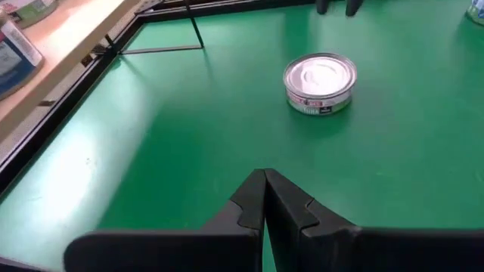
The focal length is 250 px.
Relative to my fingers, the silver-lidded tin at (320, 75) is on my right.
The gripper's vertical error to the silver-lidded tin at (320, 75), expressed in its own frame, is 2.6cm up.
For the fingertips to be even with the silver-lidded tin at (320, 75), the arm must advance 21.5cm.
